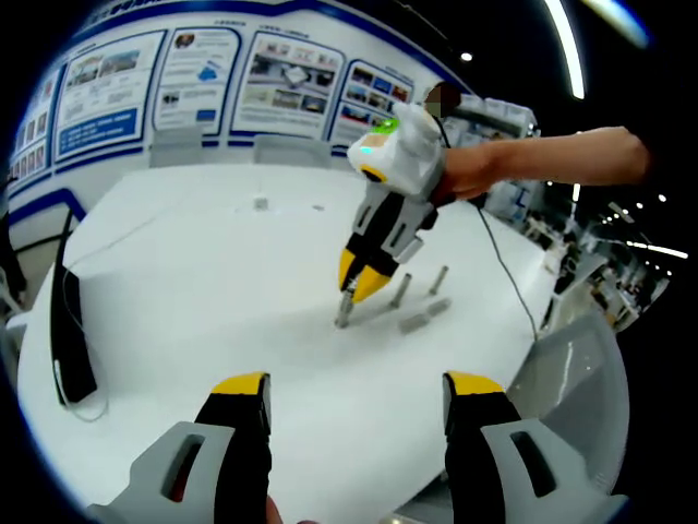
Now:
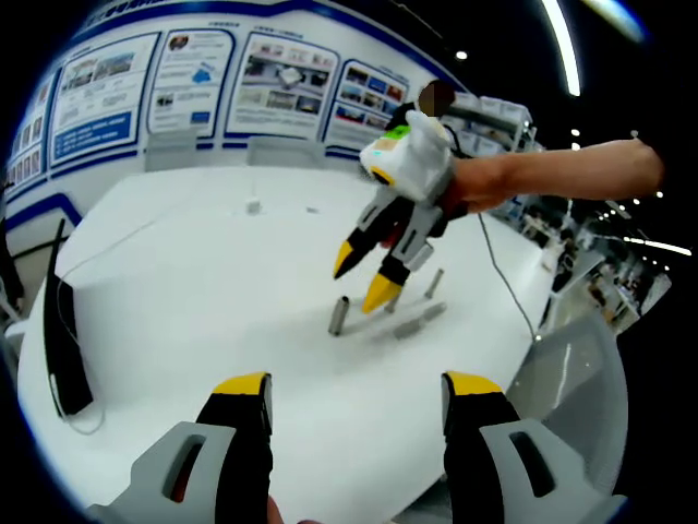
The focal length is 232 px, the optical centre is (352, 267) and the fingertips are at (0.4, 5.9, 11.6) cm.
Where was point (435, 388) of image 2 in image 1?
[436, 387]
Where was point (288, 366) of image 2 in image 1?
[289, 362]
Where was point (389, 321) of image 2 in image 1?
[394, 316]
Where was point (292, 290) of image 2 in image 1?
[296, 286]
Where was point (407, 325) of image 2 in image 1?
[411, 321]
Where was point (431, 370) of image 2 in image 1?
[432, 367]
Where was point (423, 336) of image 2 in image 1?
[428, 331]
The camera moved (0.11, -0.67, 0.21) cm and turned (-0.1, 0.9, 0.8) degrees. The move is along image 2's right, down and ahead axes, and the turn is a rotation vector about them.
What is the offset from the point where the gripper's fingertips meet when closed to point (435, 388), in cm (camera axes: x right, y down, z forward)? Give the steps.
Same point in image 1: (436, 387)
Lens distortion: too large to triangulate
Estimated depth ≈ 24.3 cm
Right of the camera ≈ 10.2 cm
Down from the camera ≈ 14.8 cm
Offset = (right, down, depth) - fingertips = (10.2, 14.8, 24.3) - (0.4, 5.9, 11.6) = (9.8, 8.9, 12.7) cm
Between the fingers? no
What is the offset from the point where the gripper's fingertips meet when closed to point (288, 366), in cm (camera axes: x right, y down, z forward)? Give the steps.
Same point in image 1: (289, 362)
Lens distortion: small
With the camera's turn undone = (289, 362) rotated by (0.1, -0.9, -0.8) degrees = (286, 363)
Parallax in y = 363 - 366 = -3 px, too small to triangulate
Estimated depth ≈ 22.7 cm
Right of the camera ≈ -6.9 cm
Down from the camera ≈ 10.6 cm
Offset = (right, down, depth) - fingertips = (-6.9, 10.6, 22.7) - (0.4, 5.9, 11.6) = (-7.3, 4.7, 11.1) cm
Between the fingers? no
